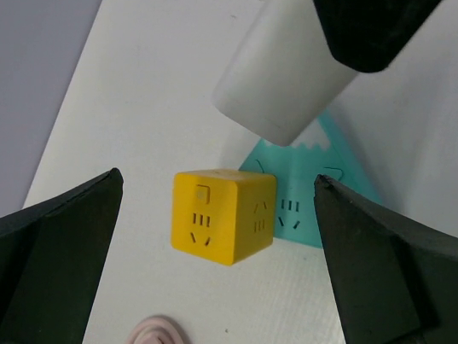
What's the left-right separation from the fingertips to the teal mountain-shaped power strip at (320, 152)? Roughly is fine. 7 centimetres right
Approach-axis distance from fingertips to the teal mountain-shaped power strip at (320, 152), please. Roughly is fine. 7 centimetres
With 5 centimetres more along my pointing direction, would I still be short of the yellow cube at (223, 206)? nope
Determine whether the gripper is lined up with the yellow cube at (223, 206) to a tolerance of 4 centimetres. nope
